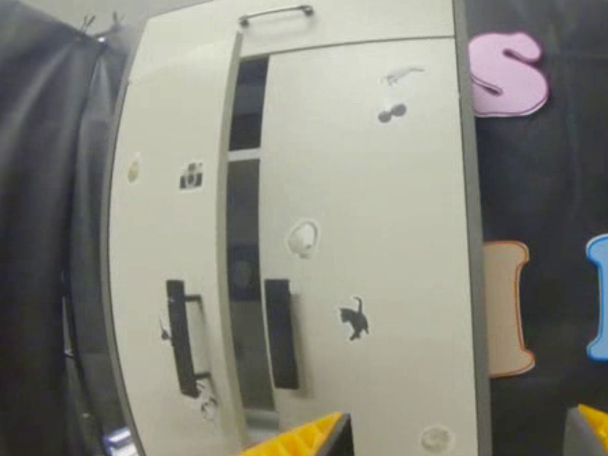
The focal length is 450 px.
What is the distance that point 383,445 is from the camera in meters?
0.471

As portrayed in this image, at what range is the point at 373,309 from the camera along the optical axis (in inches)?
19.29

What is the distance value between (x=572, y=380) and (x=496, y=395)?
0.571 feet

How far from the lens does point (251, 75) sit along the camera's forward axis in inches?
23.55

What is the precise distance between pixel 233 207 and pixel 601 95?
80.2 cm

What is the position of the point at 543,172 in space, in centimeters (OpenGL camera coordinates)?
(47.6, 13.3, -77.1)

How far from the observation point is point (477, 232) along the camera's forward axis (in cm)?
46.7

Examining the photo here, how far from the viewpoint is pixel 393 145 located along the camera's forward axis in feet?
1.651

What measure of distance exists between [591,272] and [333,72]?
672mm

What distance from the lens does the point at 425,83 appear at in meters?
0.501

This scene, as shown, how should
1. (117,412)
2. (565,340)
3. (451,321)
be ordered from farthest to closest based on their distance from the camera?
(117,412) > (565,340) > (451,321)

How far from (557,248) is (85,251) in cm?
108.5

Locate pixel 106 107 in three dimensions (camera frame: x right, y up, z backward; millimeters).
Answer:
(-558, 350, -1051)

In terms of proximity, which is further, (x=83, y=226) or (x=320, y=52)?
(x=83, y=226)

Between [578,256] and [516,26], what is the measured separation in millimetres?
617

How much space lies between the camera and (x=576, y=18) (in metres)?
0.775

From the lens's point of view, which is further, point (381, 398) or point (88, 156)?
point (88, 156)

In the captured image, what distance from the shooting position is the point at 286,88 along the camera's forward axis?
55.5 centimetres

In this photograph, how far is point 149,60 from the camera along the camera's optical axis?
637 millimetres

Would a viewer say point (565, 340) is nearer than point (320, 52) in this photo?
No

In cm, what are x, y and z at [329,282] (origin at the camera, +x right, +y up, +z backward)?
(2.9, -7.2, -50.7)

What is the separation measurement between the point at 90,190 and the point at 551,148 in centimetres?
108.6

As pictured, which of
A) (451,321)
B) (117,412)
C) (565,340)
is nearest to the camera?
(451,321)
